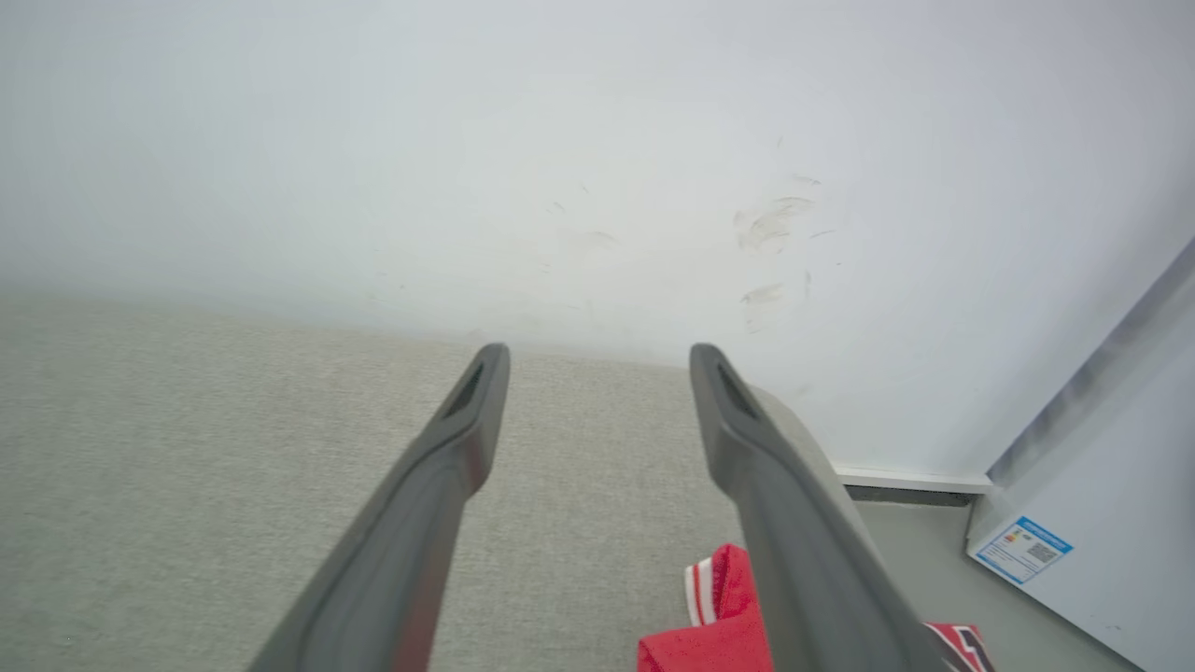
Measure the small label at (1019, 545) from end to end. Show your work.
True span ≈ 8.2 cm
Opposite edges: (1007, 529), (1040, 572)
Apparent span = √((1040 - 1007)² + (572 - 529)²) = 54 px
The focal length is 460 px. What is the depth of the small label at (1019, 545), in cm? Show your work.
Distance from the camera = focal length × true span / apparent span = 460 × 8.2 / 54 = 69.9 cm
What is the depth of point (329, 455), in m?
0.289
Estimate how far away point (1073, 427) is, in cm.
62.3
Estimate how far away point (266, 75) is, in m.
0.429
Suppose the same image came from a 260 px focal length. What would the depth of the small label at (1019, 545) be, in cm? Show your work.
Distance from the camera = focal length × true span / apparent span = 260 × 8.2 / 54 = 39.5 cm
